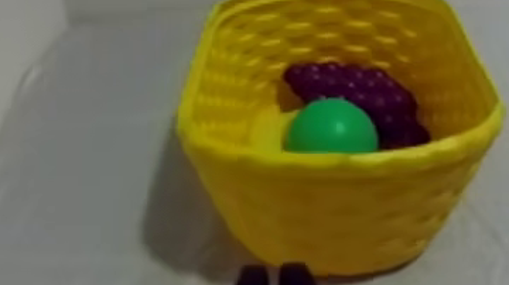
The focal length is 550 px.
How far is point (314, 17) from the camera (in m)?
0.447
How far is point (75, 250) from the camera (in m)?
0.385
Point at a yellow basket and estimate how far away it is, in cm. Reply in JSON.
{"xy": [337, 212], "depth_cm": 28.1}
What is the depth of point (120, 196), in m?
0.424
